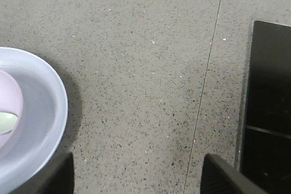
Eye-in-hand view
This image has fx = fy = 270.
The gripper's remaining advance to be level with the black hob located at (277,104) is 24.3 cm.
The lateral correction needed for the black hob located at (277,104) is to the right.
